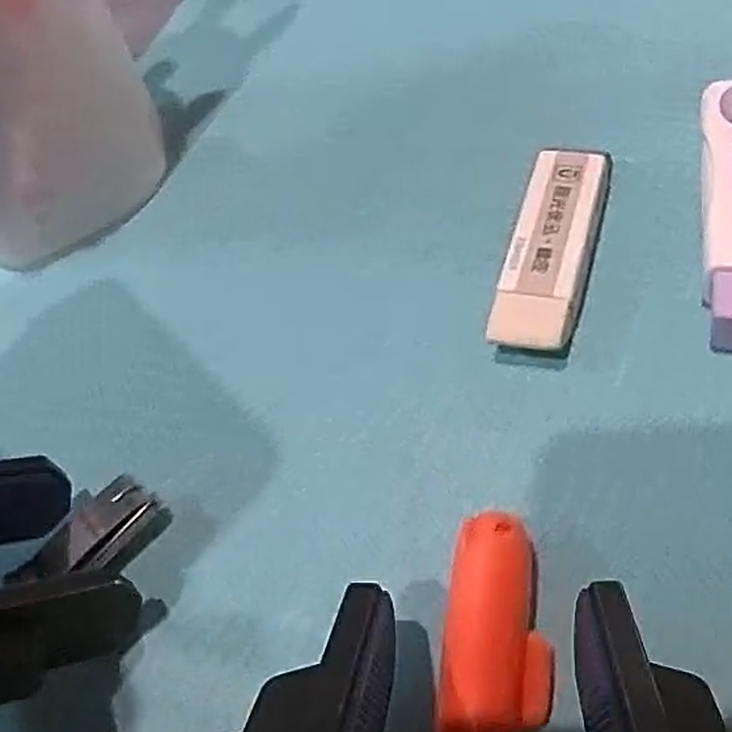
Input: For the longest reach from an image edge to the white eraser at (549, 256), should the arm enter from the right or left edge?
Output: left
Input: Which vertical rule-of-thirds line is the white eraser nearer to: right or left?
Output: right
